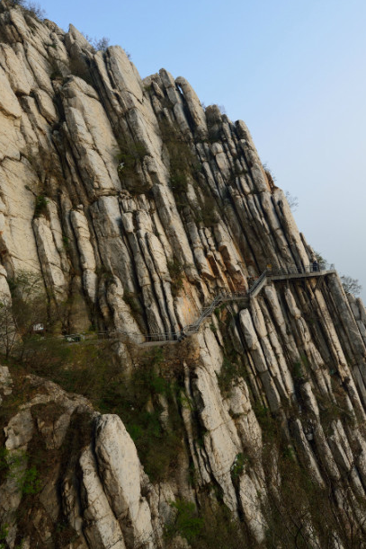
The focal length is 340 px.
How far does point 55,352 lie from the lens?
61.7 feet

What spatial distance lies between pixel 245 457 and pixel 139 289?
1328 cm

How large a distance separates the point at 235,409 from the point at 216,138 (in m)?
31.2

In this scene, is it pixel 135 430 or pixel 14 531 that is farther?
pixel 135 430

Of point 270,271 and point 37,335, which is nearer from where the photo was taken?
point 37,335

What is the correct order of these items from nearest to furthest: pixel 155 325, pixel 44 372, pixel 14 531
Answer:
pixel 14 531 → pixel 44 372 → pixel 155 325

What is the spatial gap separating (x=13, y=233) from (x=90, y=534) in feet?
63.0

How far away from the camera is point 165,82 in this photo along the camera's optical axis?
1793 inches

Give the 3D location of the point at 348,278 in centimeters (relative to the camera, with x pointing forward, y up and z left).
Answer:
(5109, -40, -2472)

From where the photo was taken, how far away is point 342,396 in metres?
29.1

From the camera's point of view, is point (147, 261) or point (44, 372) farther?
point (147, 261)

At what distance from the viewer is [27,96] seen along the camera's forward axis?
32.0 meters

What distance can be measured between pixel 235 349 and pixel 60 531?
16.5 meters

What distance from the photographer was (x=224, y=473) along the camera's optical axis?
20.2 m

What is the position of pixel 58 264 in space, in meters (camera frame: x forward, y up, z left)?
(26.68, 0.91, 9.60)

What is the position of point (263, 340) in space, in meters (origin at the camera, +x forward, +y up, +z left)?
(27.94, -5.05, -6.40)

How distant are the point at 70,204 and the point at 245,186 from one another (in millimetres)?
18776

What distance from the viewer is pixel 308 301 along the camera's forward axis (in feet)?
108

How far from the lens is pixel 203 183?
124 ft

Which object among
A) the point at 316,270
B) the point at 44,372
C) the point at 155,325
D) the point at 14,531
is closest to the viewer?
the point at 14,531

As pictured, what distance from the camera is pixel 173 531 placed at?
665 inches

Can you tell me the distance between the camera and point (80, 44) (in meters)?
43.1

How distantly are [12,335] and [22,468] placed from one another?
21.2 feet
